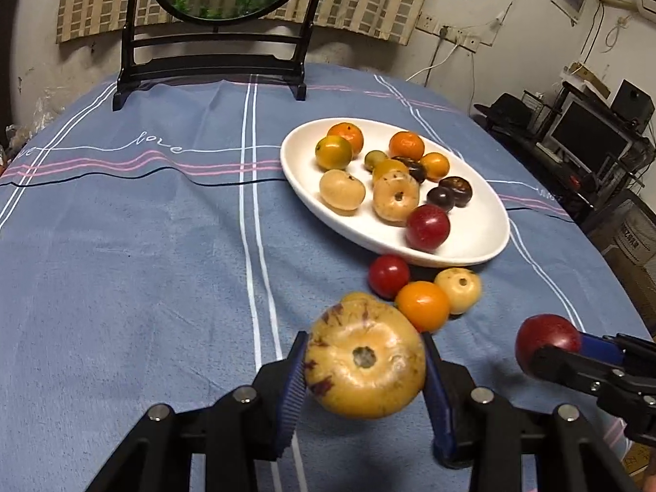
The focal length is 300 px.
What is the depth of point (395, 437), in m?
0.154
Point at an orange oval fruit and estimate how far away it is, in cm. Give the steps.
Pixel: (420, 300)
Edge pixels: (406, 285), (443, 324)
Size in the image = sqrt((443 - 406)**2 + (324 - 285)**2) = 54 px
Physical size ~ 3.7 cm
Depth = focal length * physical size / size in the image = 300 * 3.7 / 54 = 20.6 cm
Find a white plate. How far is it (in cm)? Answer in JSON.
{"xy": [480, 226], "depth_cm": 32.0}
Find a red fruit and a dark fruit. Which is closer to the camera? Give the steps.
Red fruit: at (428, 226), depth ~ 23.8 cm
Dark fruit: at (461, 189), depth ~ 33.2 cm
Comparison: 23.8 < 33.2
Closer to the camera: red fruit
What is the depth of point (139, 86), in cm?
38.5
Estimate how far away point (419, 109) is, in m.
0.550
